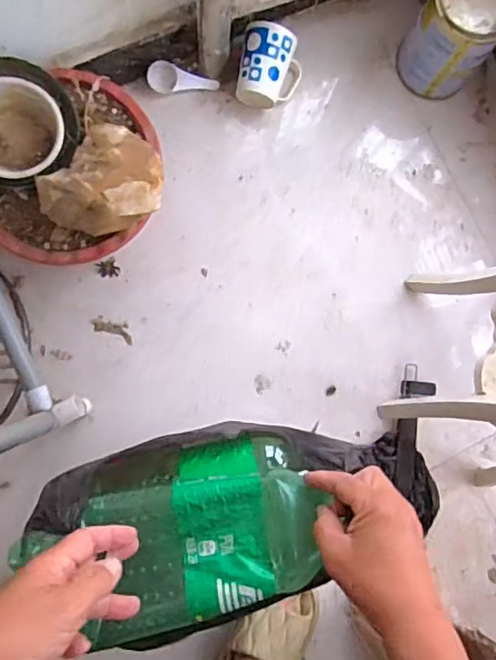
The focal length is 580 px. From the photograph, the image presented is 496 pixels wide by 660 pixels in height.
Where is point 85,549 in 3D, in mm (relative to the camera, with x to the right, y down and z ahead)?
(-118, 159, 423)

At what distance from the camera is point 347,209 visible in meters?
0.92

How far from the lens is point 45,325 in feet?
2.91

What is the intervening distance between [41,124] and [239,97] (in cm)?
30.8

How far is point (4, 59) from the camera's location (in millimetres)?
738

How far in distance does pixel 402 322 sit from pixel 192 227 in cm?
36.7

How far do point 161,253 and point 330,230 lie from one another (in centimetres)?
26.8

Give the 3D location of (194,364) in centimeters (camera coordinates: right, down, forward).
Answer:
(-8.3, 5.4, 90.0)

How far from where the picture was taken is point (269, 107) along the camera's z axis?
2.988 ft

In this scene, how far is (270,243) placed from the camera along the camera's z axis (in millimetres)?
913

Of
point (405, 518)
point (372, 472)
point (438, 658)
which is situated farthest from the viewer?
point (372, 472)

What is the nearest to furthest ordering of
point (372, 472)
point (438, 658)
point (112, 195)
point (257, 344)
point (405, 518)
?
point (438, 658), point (405, 518), point (372, 472), point (112, 195), point (257, 344)

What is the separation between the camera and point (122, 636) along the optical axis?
485 millimetres

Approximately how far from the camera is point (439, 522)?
0.89m

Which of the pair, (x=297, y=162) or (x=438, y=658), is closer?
(x=438, y=658)

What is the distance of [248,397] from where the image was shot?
0.90 metres

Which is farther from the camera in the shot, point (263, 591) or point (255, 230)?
point (255, 230)

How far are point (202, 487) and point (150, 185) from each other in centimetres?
38.1

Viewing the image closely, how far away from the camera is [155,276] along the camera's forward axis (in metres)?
0.90

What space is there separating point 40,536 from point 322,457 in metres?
0.26

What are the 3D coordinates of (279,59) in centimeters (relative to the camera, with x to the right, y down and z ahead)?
(4.8, -40.9, 86.8)

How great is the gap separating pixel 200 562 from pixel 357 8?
0.89 meters

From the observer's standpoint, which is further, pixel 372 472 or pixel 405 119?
pixel 405 119
